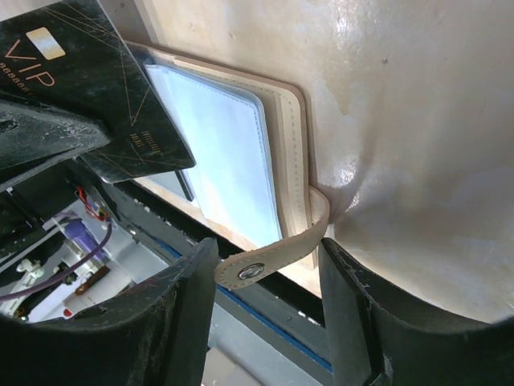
Operator: If you removed whichever of the black VIP credit card at (55, 48) or the strap at (250, 265) is further right in the image, which would remain?
Robot: The black VIP credit card
Operator: Would it be a mistake to describe the strap at (250, 265) as being to the left of the black VIP credit card at (55, 48) in this photo?
Robot: Yes
